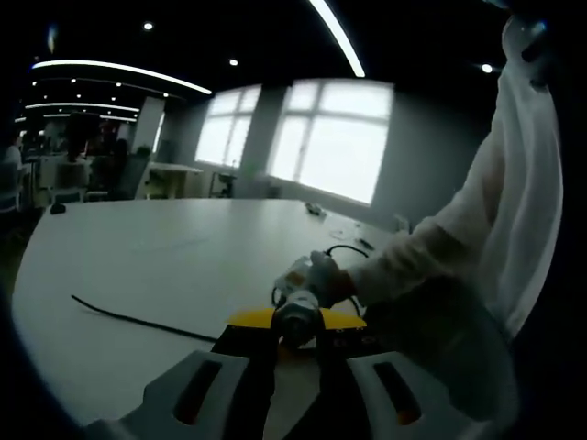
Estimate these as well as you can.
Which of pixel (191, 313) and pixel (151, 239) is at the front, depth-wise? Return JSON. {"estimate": "pixel (191, 313)"}
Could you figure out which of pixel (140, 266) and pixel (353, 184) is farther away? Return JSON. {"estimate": "pixel (353, 184)"}
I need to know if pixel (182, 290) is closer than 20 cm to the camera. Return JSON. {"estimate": false}
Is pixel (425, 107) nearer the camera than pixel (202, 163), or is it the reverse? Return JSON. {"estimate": "pixel (425, 107)"}
